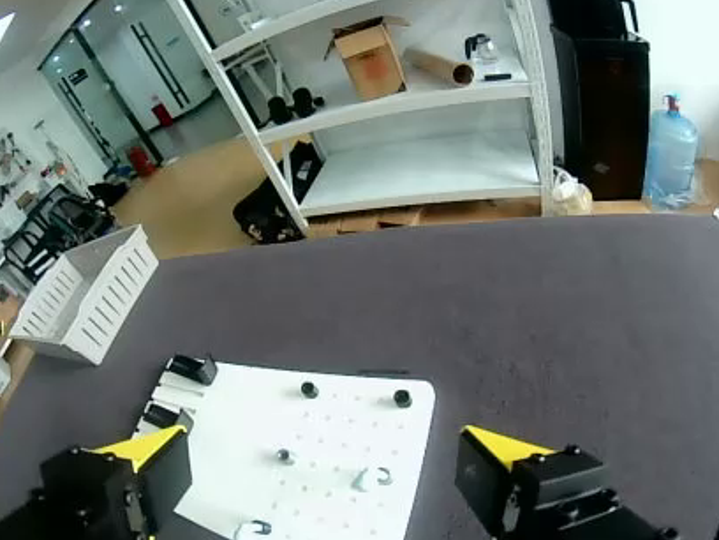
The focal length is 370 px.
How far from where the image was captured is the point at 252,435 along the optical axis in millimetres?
286

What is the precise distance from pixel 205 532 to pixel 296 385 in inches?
6.15

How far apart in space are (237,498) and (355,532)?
10.4 cm

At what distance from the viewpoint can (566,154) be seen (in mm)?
1436

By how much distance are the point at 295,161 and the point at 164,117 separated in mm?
2728

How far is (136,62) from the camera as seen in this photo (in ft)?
10.03

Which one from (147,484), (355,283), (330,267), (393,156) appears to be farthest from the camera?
(393,156)

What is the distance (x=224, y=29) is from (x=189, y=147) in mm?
1595

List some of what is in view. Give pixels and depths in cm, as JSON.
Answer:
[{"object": "board", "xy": [323, 502], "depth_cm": 22.8}]

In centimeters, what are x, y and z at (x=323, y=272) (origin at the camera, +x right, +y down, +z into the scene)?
(-4.0, 0.3, 41.6)

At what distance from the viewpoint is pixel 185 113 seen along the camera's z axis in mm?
3590

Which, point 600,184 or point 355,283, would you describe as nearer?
point 355,283

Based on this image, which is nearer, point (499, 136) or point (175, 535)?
point (175, 535)

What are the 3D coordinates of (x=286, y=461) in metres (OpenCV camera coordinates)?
(-0.054, 0.144, 0.251)

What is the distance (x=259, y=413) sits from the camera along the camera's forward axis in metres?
0.30

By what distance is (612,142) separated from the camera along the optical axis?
116.5cm

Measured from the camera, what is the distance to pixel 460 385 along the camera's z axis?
0.886ft

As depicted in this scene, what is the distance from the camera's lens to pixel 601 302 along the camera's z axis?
27.4 cm
